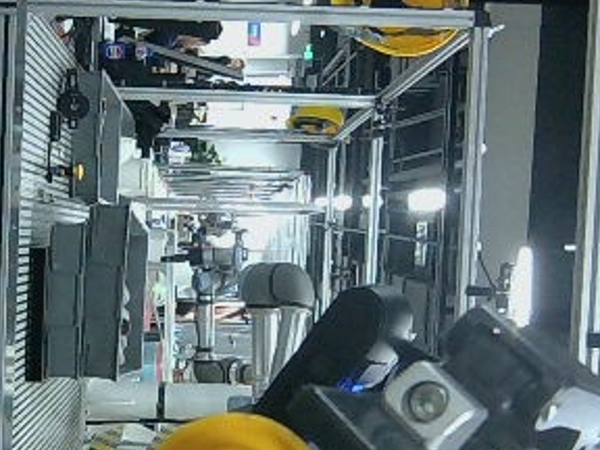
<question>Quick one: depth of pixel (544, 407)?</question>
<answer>Looking through the camera, pixel (544, 407) is about 18.8cm away.</answer>
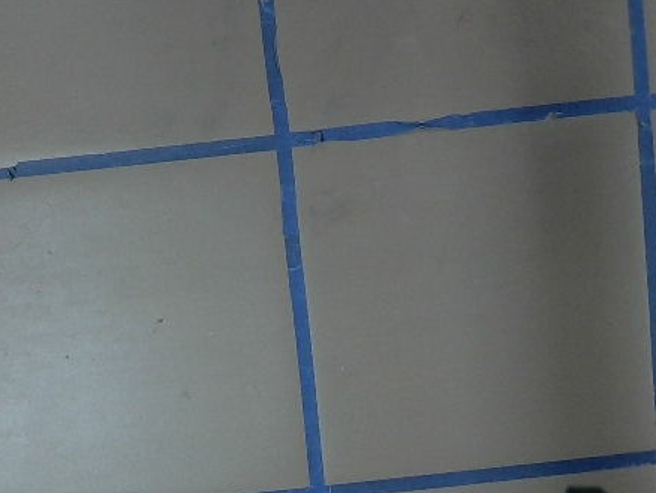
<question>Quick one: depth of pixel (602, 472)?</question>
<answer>Looking through the camera, pixel (602, 472) is about 49.4cm away.</answer>
